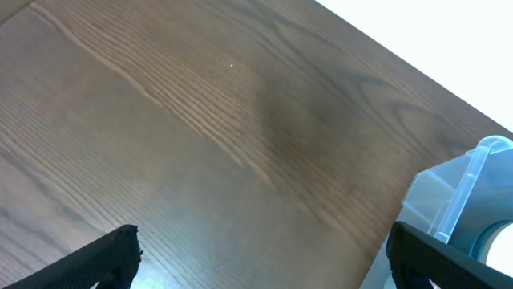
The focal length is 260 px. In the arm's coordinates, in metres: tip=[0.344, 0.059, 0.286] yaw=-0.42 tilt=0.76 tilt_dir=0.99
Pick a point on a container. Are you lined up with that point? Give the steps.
Container: pixel (458, 199)
Where the gripper would land if it went straight down: (226, 226)
Error right in the image ~ 0.251 m
Error up in the image ~ 0.031 m
Image right, in the arm's axes = (cos(yaw), sin(yaw)) = (cos(-0.42), sin(-0.42)) = (0.913, -0.408)
Image up, in the arm's axes = (-sin(yaw), cos(yaw)) = (0.408, 0.913)
Move = error right * image right + error up * image up = 0.251 * (0.913, -0.408) + 0.031 * (0.408, 0.913) = (0.242, -0.074) m
Goal = tip + move = (0.344, 0.059) + (0.242, -0.074) = (0.586, -0.015) m
Length of the move = sqrt(0.242**2 + (-0.074)**2) = 0.253 m
Lined up (within 0.02 m)? 0.253 >= 0.02, so no
